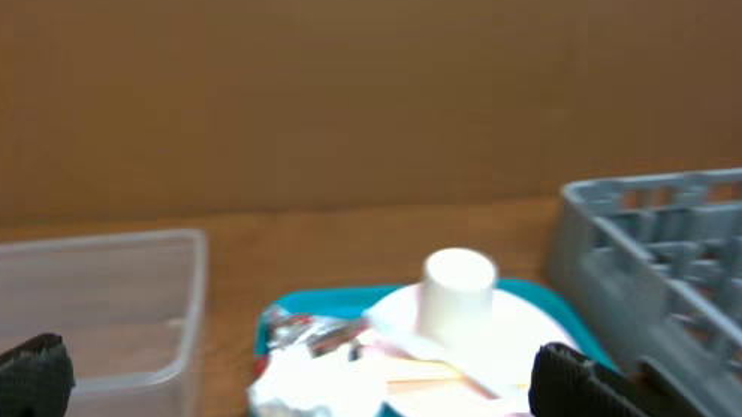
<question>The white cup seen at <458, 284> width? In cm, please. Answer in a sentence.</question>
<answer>To grasp the white cup seen at <458, 284>, the gripper must open about 5.9cm.</answer>
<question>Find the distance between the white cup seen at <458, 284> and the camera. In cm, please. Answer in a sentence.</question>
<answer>From the lens, the white cup seen at <458, 284> is about 40.4cm away.</answer>
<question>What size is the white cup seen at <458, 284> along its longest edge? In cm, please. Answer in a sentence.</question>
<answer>Along its longest axis, the white cup seen at <458, 284> measures 8.7cm.</answer>
